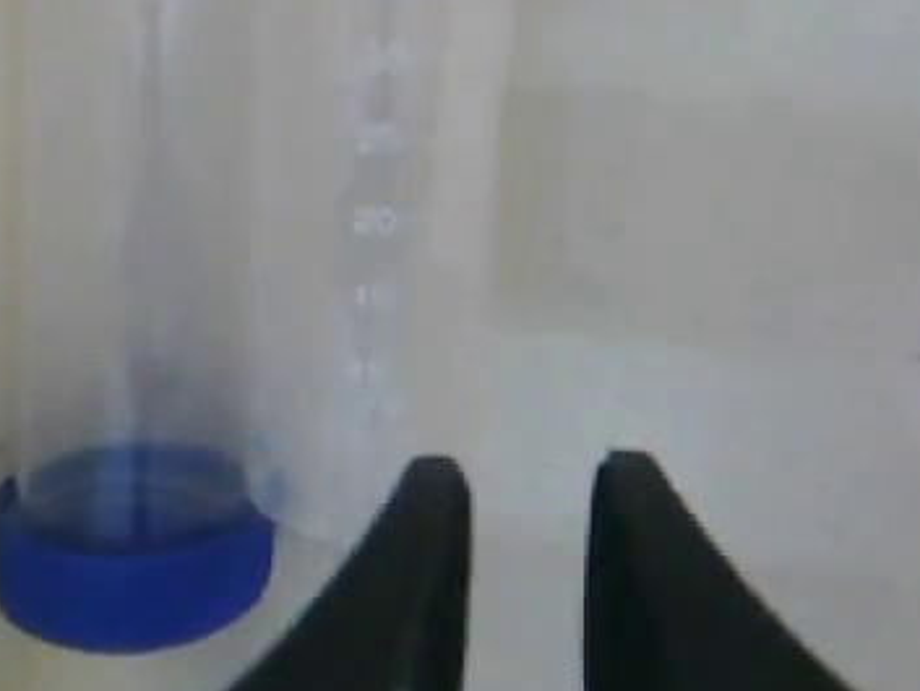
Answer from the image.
From the hand's current position, the blue tube located at (139,293) is to the left.
The side of the gripper that the orange tube located at (400,29) is on is the left.
Along the camera's viewing axis, the blue tube located at (139,293) is 174 mm out.
